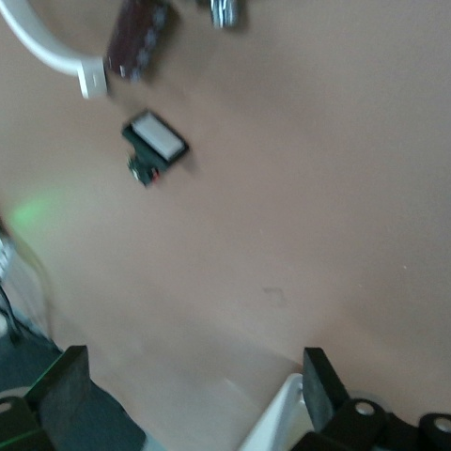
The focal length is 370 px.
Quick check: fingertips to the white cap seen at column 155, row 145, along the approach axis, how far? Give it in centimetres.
14.1 cm

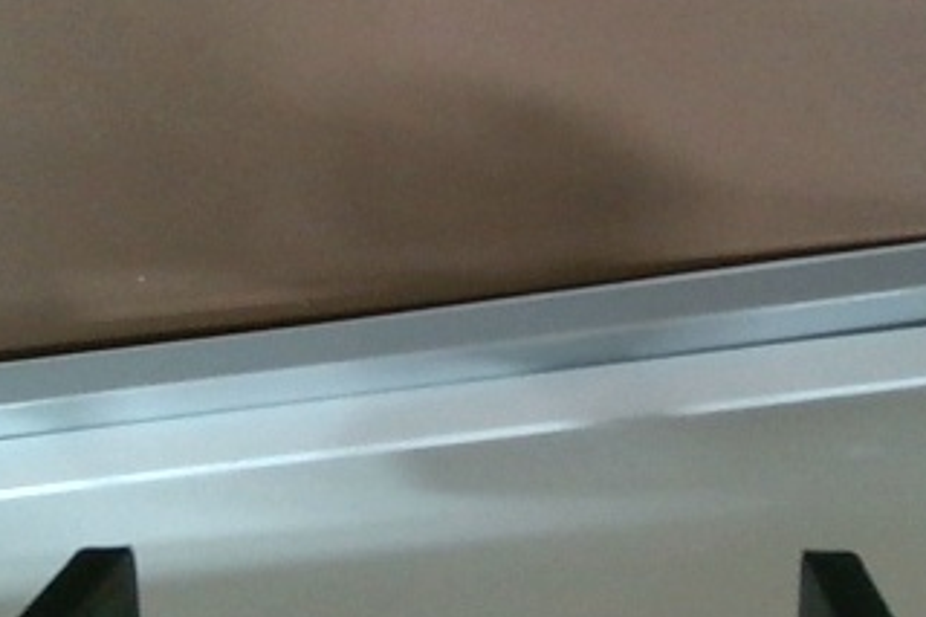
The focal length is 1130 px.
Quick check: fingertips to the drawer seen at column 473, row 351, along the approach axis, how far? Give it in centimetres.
2.7 cm

